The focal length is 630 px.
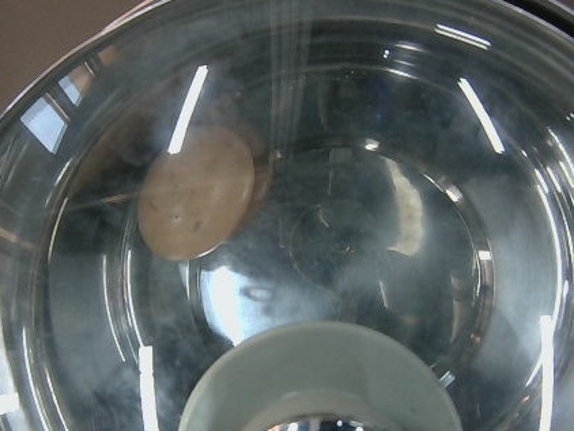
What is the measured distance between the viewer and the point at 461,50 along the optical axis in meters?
0.199

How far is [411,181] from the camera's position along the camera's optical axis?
0.268 m

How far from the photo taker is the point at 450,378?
0.276 m

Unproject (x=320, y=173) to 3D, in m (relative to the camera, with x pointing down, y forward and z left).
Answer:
(-0.018, 0.269, -0.014)

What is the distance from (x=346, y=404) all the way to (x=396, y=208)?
0.475 ft

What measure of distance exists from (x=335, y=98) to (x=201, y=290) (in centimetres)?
10.4

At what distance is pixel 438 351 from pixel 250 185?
11.1cm

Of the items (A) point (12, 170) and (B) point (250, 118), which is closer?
(A) point (12, 170)

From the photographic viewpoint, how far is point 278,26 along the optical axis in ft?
0.653

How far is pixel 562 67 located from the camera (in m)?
0.181

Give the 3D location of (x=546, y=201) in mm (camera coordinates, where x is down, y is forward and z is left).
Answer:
(-5, 238, -97)

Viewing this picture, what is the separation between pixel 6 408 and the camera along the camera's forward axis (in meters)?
0.210

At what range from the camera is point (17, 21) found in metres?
0.319

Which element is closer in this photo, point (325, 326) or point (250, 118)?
point (325, 326)

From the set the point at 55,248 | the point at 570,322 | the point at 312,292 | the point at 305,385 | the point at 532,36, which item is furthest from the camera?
the point at 312,292

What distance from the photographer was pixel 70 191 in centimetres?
21.5

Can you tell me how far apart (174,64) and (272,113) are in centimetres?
5.1

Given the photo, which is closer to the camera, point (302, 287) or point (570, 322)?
point (570, 322)

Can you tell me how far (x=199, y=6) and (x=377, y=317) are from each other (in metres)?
0.158

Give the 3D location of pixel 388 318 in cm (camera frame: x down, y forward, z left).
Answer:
(4.6, 28.1, -4.5)

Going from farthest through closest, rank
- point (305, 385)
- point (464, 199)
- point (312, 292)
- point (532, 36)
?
point (312, 292), point (464, 199), point (532, 36), point (305, 385)

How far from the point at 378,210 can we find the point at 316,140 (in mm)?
43

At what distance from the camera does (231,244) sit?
275 millimetres
